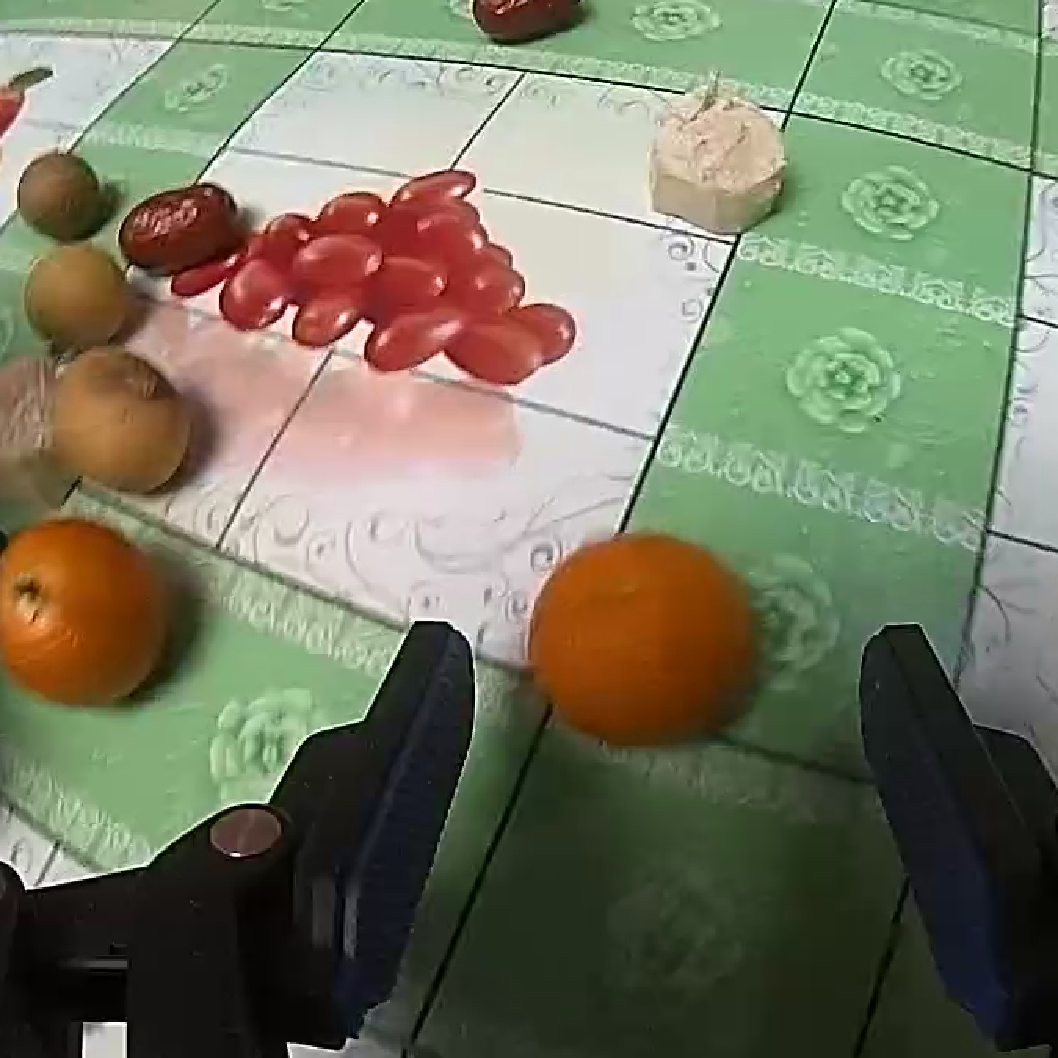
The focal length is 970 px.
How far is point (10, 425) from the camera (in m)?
0.15
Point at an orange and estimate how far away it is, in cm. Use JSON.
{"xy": [638, 630], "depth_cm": 12.2}
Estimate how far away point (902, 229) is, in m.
0.19
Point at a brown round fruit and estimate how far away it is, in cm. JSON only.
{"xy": [116, 411], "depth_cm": 14.8}
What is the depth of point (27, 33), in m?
0.28
